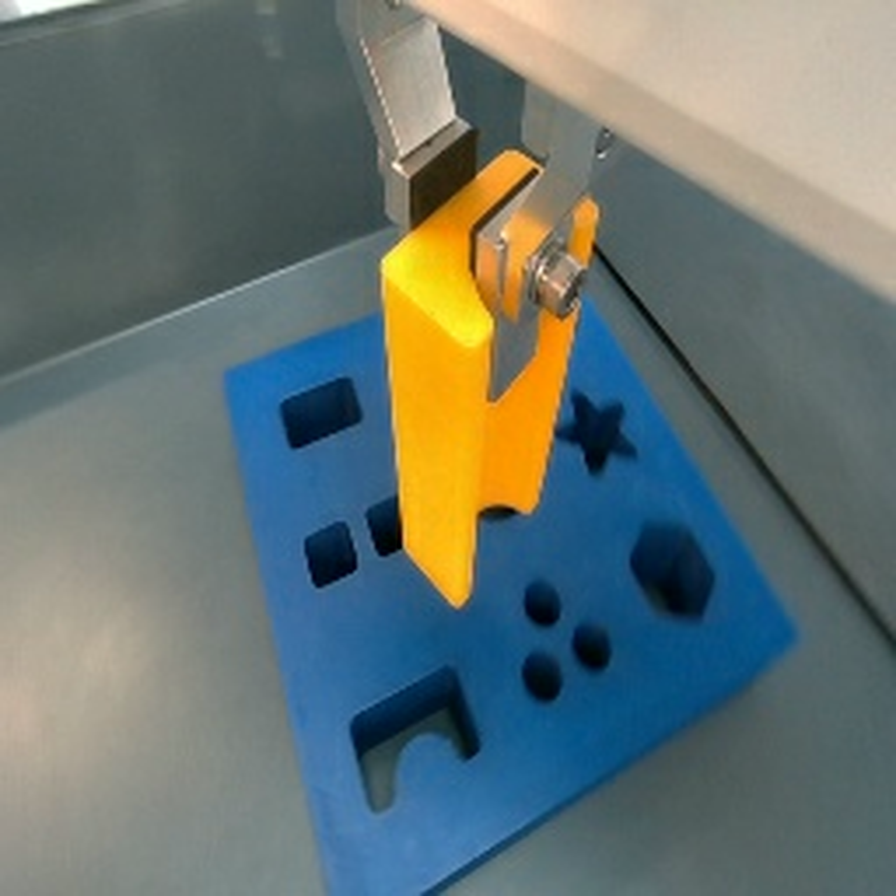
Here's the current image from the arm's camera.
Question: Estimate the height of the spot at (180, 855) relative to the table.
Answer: 0.0 centimetres

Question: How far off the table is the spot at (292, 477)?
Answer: 5.0 centimetres

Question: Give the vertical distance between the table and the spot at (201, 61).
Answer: 11.9 centimetres

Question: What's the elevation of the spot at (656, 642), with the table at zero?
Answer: 4.9 centimetres

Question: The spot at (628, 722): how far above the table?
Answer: 4.9 centimetres

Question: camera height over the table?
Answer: 29.2 centimetres

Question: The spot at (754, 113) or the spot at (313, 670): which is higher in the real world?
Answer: the spot at (754, 113)

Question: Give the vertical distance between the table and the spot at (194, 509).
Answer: 0.0 centimetres

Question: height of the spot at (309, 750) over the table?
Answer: 4.9 centimetres

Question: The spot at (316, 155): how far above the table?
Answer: 5.9 centimetres

